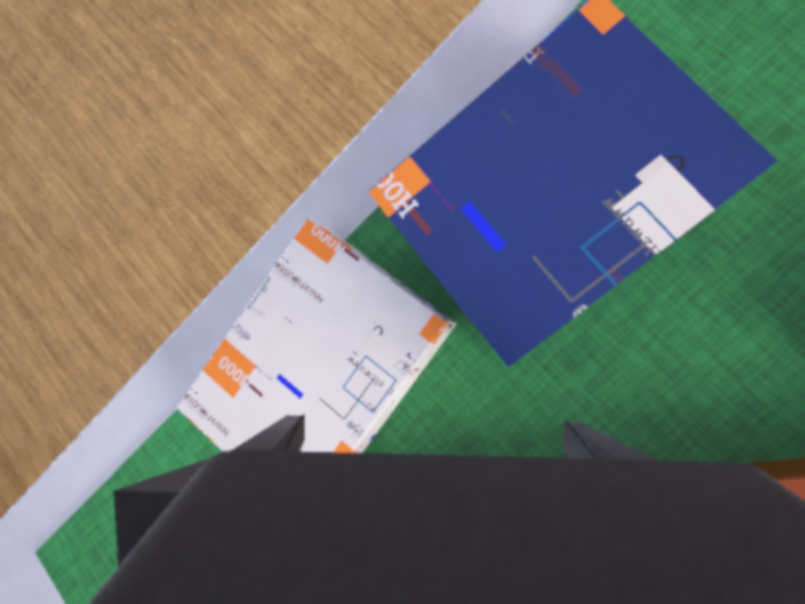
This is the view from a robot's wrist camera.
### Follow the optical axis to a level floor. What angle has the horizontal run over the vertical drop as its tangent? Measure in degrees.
15

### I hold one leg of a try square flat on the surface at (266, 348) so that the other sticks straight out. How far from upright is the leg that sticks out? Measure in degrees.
0

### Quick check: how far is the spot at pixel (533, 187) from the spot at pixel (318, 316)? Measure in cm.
8.2

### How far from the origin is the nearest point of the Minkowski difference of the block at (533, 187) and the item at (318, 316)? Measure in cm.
0.7

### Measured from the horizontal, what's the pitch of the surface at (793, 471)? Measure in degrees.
89

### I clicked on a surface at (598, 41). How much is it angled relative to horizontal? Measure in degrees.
0

